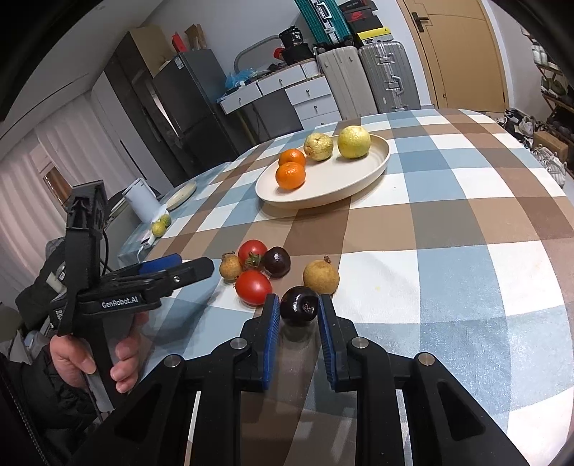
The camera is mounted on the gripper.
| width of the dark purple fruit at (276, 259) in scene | 2.4 cm. |
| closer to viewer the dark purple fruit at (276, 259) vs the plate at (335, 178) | The dark purple fruit. |
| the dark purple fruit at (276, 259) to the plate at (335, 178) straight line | 15.4 cm. |
